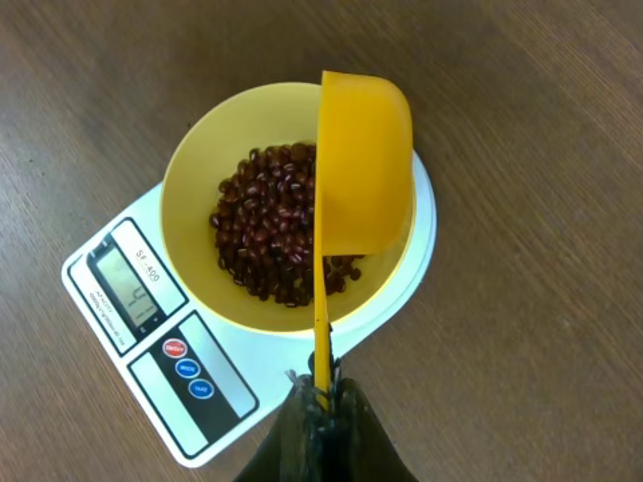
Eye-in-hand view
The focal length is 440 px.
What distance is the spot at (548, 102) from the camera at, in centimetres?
Somewhere near 28.5 centimetres.
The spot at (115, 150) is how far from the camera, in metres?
Maybe 0.307 metres.
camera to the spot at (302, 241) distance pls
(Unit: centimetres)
It's 23.0 centimetres away.
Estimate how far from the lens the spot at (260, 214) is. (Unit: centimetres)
About 23.5 centimetres.
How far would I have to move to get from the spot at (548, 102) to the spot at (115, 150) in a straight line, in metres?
Looks like 0.298 metres.
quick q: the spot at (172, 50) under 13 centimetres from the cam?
No
